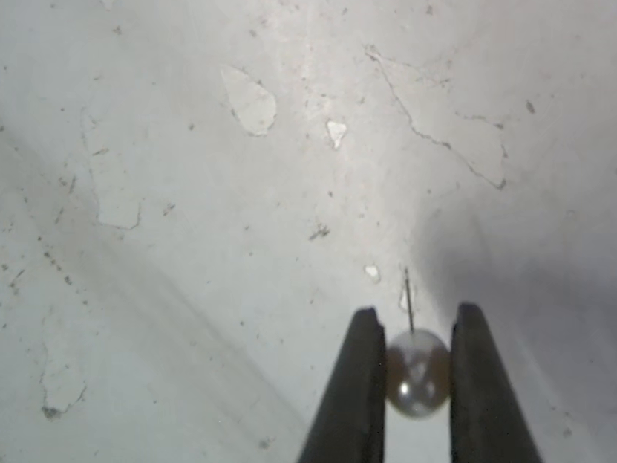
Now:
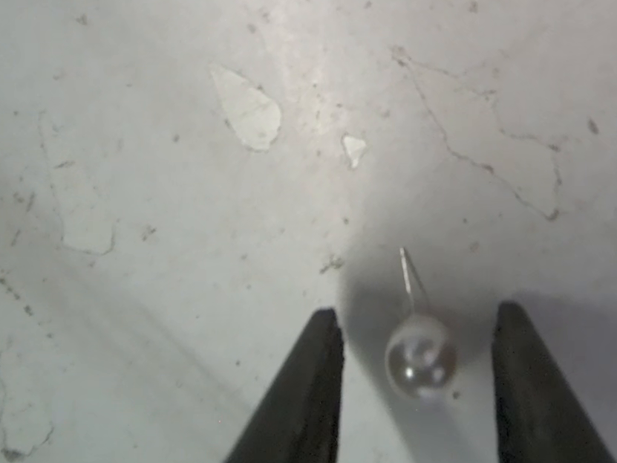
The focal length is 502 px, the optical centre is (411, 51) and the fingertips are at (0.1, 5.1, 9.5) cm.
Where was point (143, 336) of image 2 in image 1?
[163, 301]
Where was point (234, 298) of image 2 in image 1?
[239, 264]
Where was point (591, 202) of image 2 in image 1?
[532, 172]
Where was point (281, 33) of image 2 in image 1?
[276, 36]
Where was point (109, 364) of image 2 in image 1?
[134, 327]
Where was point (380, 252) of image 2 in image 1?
[360, 220]
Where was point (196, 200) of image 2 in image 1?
[207, 179]
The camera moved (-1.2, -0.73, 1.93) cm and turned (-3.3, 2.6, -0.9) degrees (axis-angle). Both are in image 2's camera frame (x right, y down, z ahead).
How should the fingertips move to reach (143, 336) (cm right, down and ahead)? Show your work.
Same point in image 1: (163, 301)
Lens distortion: small
Corrected for the turn = (163, 301) rotated by (3.3, -2.6, 0.9) degrees = (137, 267)
Shift in y = 267 − 336 = -69 px
Pixels from centre = 267 − 51 = 216 px
Depth = (focal length × move down − pixels from centre × move ahead) / shift = (502 × (-0.73) − 216 × 1.93) / (-69) = (-366.46 − 416.88) / (-69) = -783.34 / (-69) = 11.4 cm
Right of the camera ≈ -6.1 cm
Down from the camera ≈ 6.1 cm
From the fingertips = (right, down, depth) − fingertips = (-6.1, 6.1, 11.4) − (0.1, 5.1, 9.5) = (-6.2, 1.0, 1.9) cm
Between the fingers? no
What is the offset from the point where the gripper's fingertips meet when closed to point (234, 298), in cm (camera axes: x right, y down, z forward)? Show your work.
Same point in image 1: (239, 264)
Lens distortion: small
Corrected for the turn = (239, 264) rotated by (3.3, -2.6, 0.9) degrees = (214, 231)
Shift in y = 231 − 298 = -67 px
Pixels from centre = 231 − 51 = 180 px
Depth = (focal length × move down − pixels from centre × move ahead) / shift = (502 × (-0.73) − 180 × 1.93) / (-67) = (-366.46 − 347.4) / (-67) = -713.86 / (-67) = 10.7 cm
Right of the camera ≈ -3.7 cm
Down from the camera ≈ 4.9 cm
From the fingertips = (right, down, depth) − fingertips = (-3.7, 4.9, 10.7) − (0.1, 5.1, 9.5) = (-3.8, -0.2, 1.2) cm
Between the fingers? maybe
